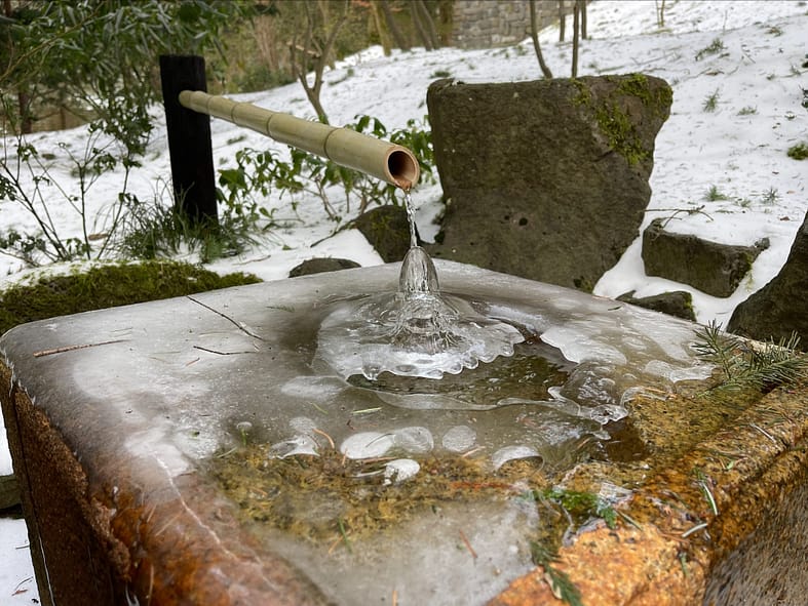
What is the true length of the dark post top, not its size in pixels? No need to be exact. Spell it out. forty-five centimetres
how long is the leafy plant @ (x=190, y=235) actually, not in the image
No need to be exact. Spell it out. forty-four centimetres
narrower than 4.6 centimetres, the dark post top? no
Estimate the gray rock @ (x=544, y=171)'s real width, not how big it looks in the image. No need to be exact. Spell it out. sixty-six centimetres
